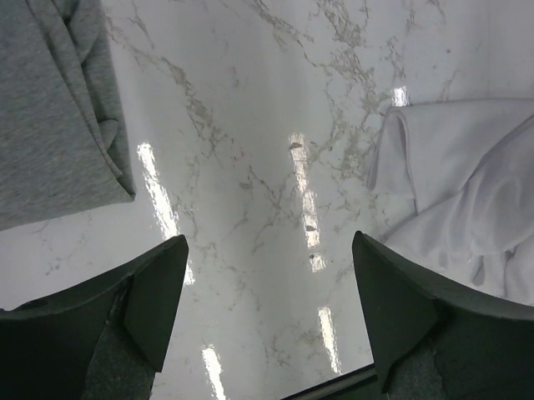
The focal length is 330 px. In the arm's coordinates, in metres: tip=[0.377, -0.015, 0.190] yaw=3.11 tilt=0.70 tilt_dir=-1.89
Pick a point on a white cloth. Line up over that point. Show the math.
White cloth: at (459, 157)
Going straight down, the gripper lands at: (228, 182)
Offset right in the image ≈ 0.260 m
Offset up in the image ≈ 0.018 m
Image right, in the arm's axes = (cos(yaw), sin(yaw)) = (cos(3.11), sin(3.11)) = (-1.000, 0.032)
Image up, in the arm's axes = (-sin(yaw), cos(yaw)) = (-0.032, -1.000)
Move = offset right × image right + offset up × image up = 0.260 × (-1.000, 0.032) + 0.018 × (-0.032, -1.000) = (-0.261, -0.010) m
New position = tip + move = (0.377, -0.015) + (-0.261, -0.010) = (0.116, -0.025) m
Distance to move = √((-0.261)² + (-0.010)²) = 0.261 m
Lined up before the move (within 0.02 m)? 0.261 ≥ 0.02, so no
